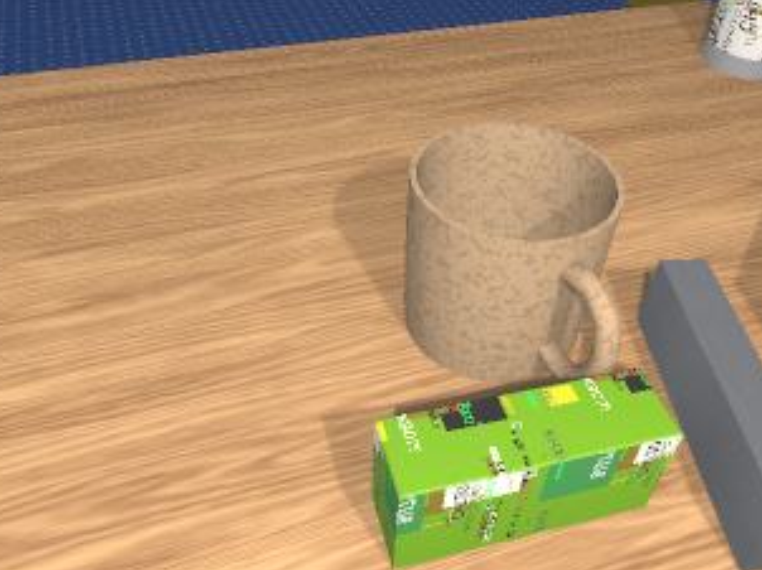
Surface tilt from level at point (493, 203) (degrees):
89°
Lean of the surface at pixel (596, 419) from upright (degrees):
90°
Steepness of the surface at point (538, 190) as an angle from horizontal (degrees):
89°
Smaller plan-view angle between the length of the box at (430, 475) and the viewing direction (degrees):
74°
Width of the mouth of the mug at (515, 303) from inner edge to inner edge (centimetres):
8 centimetres
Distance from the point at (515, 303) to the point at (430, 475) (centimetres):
9 centimetres
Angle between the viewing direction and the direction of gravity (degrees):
47°
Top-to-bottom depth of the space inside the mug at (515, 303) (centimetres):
8 centimetres
